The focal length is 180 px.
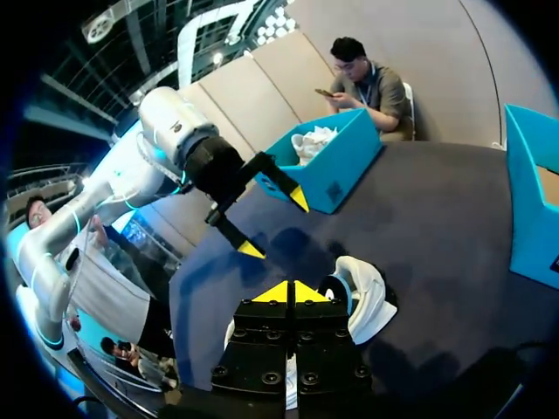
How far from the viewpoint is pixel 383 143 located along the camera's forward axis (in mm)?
518

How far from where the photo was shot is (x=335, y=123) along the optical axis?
0.559 metres

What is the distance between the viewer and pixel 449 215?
0.804 ft

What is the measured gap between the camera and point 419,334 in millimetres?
163

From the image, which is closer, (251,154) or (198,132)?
(198,132)

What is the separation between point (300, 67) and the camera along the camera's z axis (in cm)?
189.5

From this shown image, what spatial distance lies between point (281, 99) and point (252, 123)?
0.536m

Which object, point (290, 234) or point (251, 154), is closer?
point (290, 234)

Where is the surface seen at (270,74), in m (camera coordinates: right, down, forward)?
(-0.287, -1.868, 1.921)

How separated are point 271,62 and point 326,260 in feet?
8.531

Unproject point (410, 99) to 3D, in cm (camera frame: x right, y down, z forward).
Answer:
(85.5, -83.8, 93.0)

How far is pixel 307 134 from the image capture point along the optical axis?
0.595 m

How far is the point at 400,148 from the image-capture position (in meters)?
0.452

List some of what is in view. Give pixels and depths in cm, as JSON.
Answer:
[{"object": "shoe", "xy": [362, 297], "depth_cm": 17.2}]

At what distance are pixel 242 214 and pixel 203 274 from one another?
0.970 feet

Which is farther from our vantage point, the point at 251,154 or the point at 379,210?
the point at 251,154

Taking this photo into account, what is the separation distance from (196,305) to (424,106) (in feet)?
6.019

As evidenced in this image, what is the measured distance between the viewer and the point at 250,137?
208.1 centimetres
